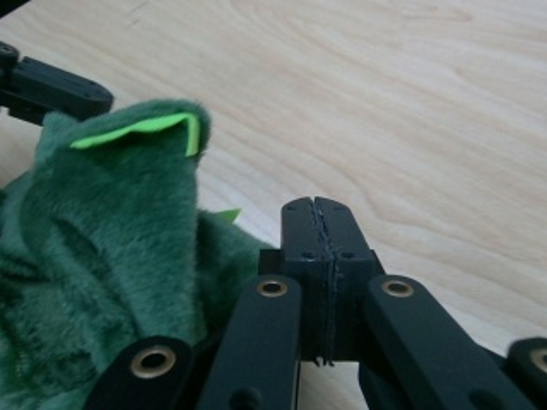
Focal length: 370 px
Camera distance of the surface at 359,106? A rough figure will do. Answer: 22cm, roughly.
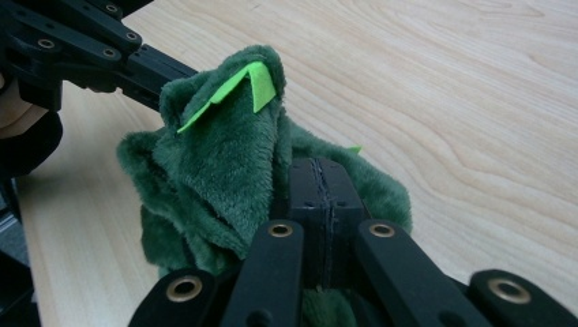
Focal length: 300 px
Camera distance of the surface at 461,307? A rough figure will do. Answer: 5cm, roughly.
